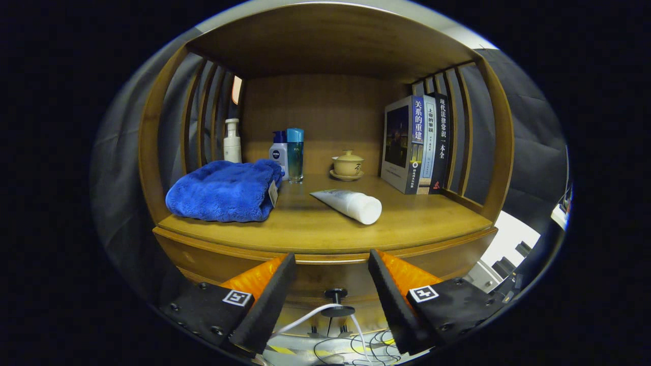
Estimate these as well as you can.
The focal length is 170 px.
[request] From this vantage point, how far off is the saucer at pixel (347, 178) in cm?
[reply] 41.7 cm
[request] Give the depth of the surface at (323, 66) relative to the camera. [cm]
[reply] 34.4 cm
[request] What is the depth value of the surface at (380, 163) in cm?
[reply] 50.5 cm
